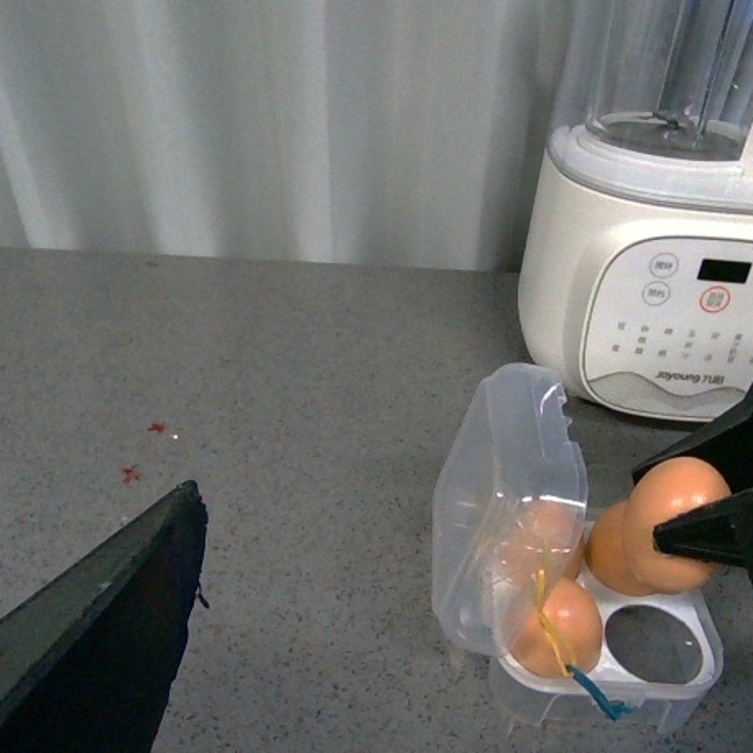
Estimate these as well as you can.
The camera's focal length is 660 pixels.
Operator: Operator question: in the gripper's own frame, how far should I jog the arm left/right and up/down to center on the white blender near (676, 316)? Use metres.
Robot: right by 0.159 m; down by 0.110 m
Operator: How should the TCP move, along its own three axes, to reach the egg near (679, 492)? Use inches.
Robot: right by 3.9 in; down by 4.2 in; forward by 5.0 in
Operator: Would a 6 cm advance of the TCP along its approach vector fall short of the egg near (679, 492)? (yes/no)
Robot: yes
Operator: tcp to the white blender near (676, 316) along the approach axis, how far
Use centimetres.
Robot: approx. 29.9 cm
